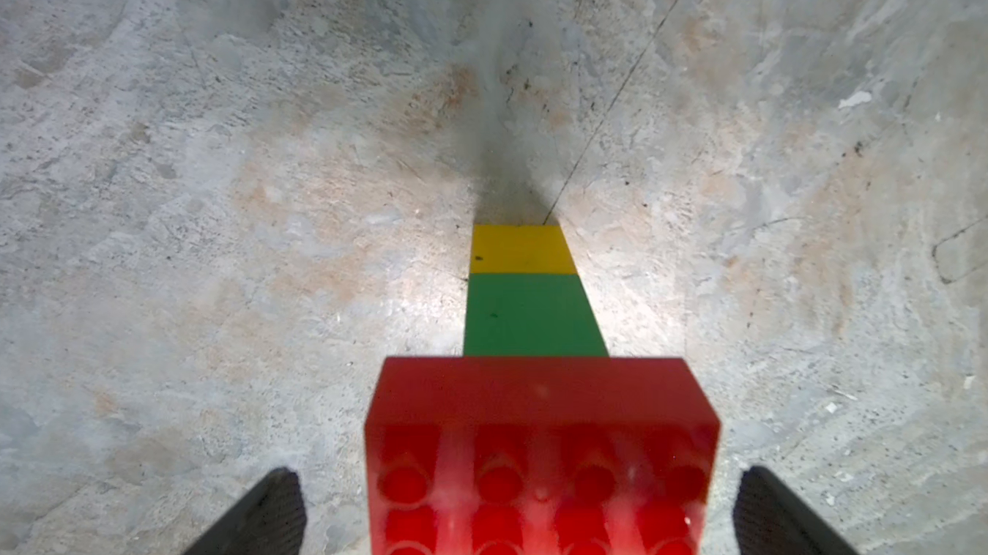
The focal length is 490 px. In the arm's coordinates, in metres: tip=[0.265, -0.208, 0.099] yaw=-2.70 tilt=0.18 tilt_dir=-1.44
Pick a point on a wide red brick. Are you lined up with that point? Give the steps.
Wide red brick: pixel (543, 465)
Spot straight below the gripper: (518, 485)
Offset right in the picture ≈ 0.003 m
Offset up in the picture ≈ 0.009 m
Picture right, in the arm's axes = (cos(yaw), sin(yaw)) = (cos(-2.70), sin(-2.70)) = (-0.904, -0.427)
Picture up, in the arm's axes = (-sin(yaw), cos(yaw)) = (0.427, -0.904)
Move = offset right · picture right + offset up · picture up = 0.003 · (-0.904, -0.427) + 0.009 · (0.427, -0.904) = (0.001, -0.009) m
Target = tip + move = (0.265, -0.208) + (0.001, -0.009) = (0.266, -0.217) m
Length of the move = √(0.001² + (-0.009)²) = 0.009 m
Lined up (within 0.02 m)? 0.009 < 0.02, so yes
